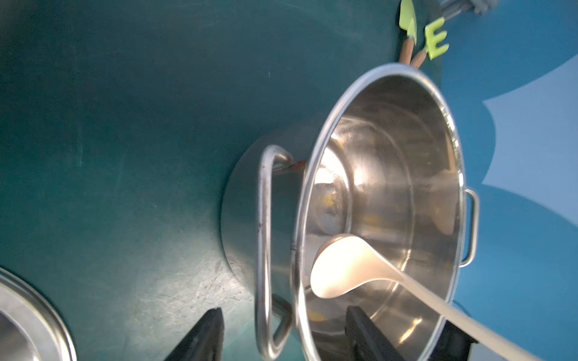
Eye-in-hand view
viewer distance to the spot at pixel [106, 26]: 182 millimeters
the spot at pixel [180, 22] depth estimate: 213 millimeters
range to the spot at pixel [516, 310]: 486 millimeters
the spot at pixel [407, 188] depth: 293 millimeters
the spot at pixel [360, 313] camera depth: 85 millimeters
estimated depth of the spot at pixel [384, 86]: 177 millimeters
